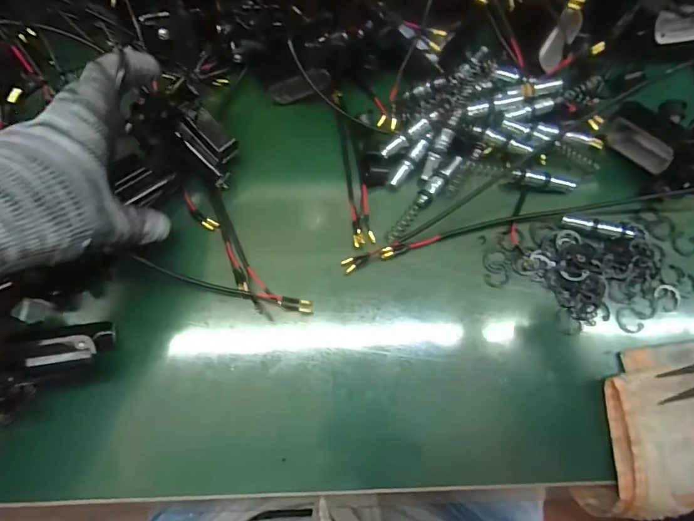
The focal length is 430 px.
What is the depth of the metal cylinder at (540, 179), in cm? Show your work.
Edges: (511, 175), (576, 186)
Actual size ≈ 5.0 cm
Size in pixels = √((576 - 511)² + (186 - 175)²) = 66 px
Distance = focal length · actual size / size in pixels = 430 · 5.0 / 66 = 32.6 cm
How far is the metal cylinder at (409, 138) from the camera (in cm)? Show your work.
Edges: (383, 156), (438, 113)
Actual size ≈ 5.2 cm
Size in pixels = √((438 - 383)² + (156 - 113)²) = 70 px
Distance = focal length · actual size / size in pixels = 430 · 5.2 / 70 = 31.9 cm
